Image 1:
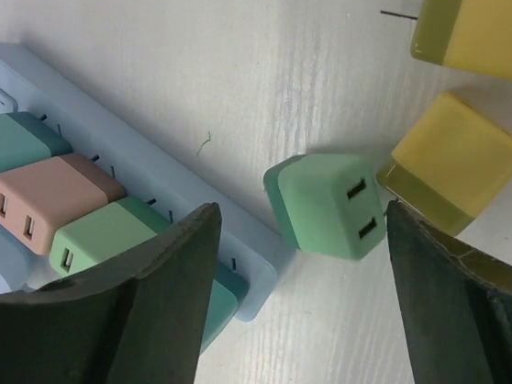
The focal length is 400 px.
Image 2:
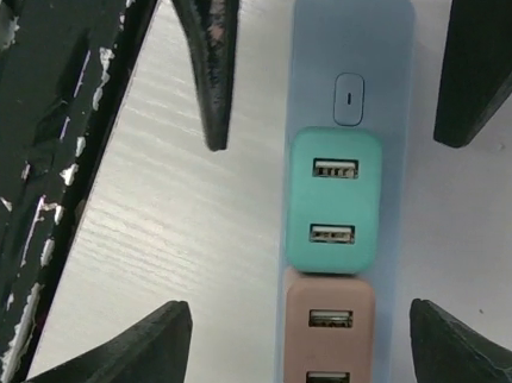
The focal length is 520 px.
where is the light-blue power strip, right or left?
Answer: right
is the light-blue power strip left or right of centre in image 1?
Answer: left
